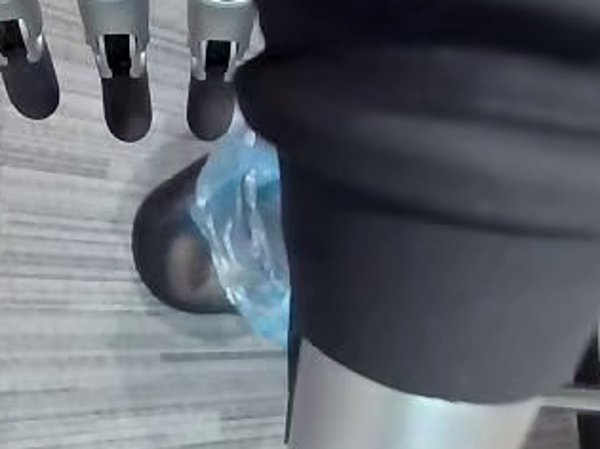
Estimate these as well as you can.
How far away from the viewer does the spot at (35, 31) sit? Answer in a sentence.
The distance from the camera to the spot at (35, 31) is 14 centimetres.
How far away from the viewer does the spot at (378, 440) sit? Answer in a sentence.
The distance from the camera to the spot at (378, 440) is 8 centimetres.
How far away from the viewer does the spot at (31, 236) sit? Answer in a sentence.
The distance from the camera to the spot at (31, 236) is 57 centimetres.
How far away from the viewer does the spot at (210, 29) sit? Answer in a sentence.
The distance from the camera to the spot at (210, 29) is 12 centimetres.
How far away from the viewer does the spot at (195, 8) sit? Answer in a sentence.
The distance from the camera to the spot at (195, 8) is 12 centimetres.
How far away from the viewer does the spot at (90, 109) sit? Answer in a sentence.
The distance from the camera to the spot at (90, 109) is 63 centimetres.
